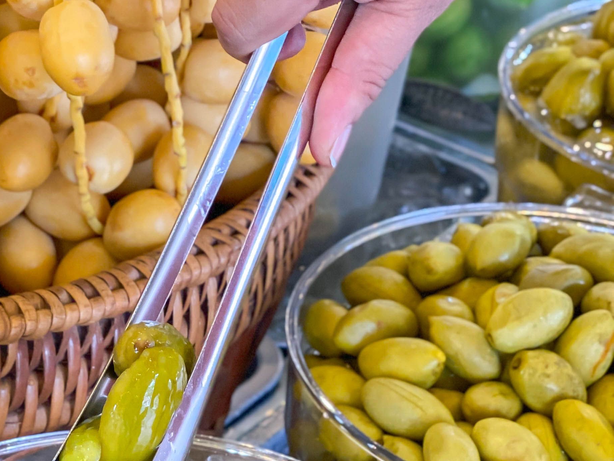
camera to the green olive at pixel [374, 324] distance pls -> 81.3 centimeters
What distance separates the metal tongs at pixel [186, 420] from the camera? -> 61.1 centimeters
